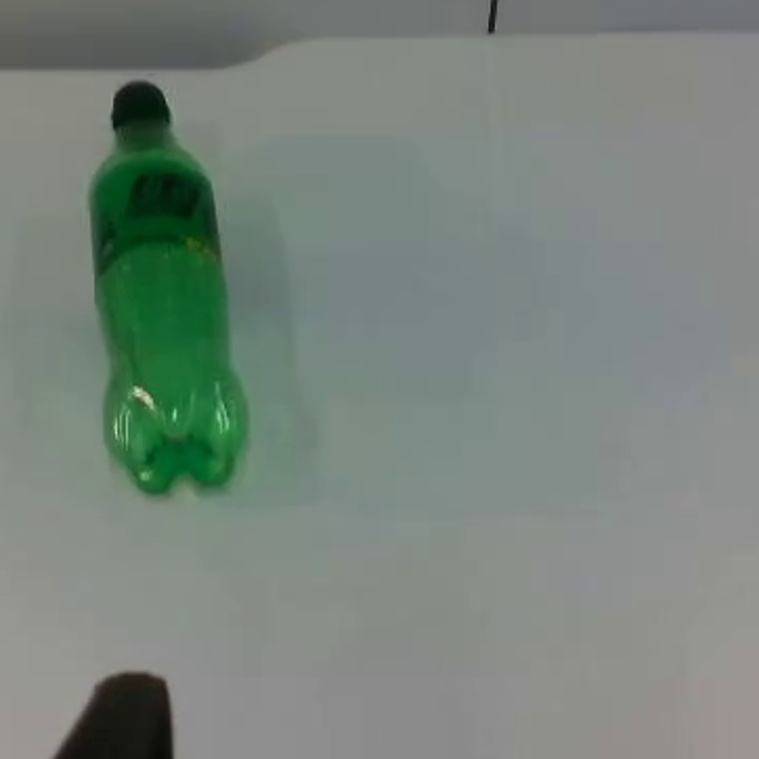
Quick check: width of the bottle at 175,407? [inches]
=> 2 in
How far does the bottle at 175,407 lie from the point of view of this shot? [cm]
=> 52 cm
